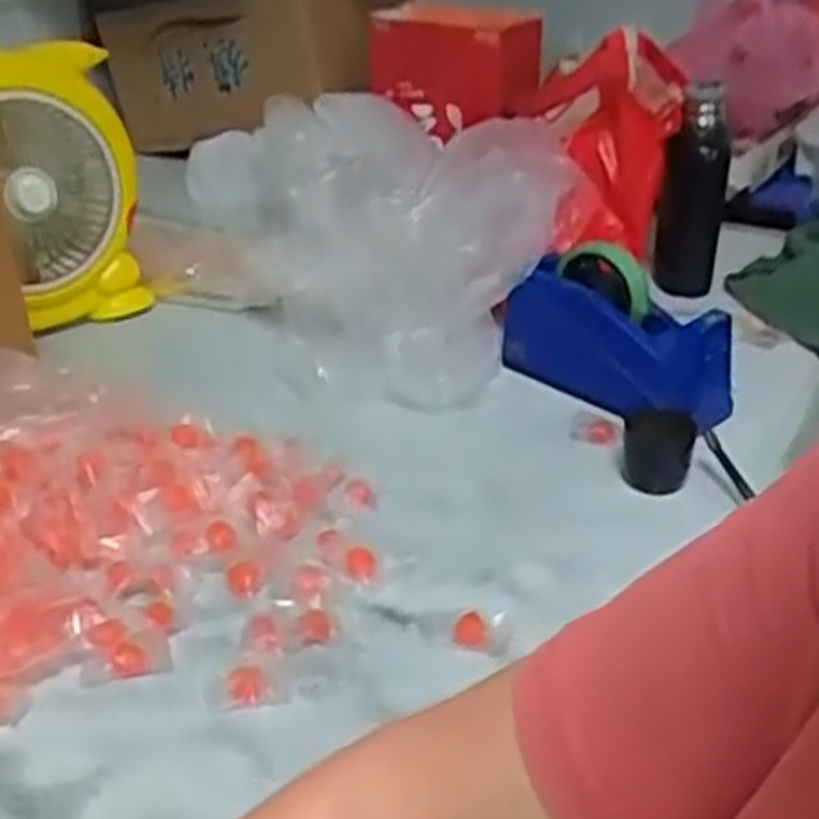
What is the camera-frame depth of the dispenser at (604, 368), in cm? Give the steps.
Edges: (536, 266), (715, 439)
Physical span across the view ~ 20.7 cm
Span in the image = sqrt((715 - 536)**2 + (439 - 266)**2) = 249 px
Focal length ~ 1060 px
Distance = focal length * physical span / span in the image = 1060 * 20.7 / 249 = 88.1 cm
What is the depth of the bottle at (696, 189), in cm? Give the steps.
Edges: (711, 81), (675, 296)
Physical span across the view ~ 22.4 cm
Span in the image = sqrt((711 - 675)**2 + (296 - 81)**2) = 218 px
Distance = focal length * physical span / span in the image = 1060 * 22.4 / 218 = 108.9 cm
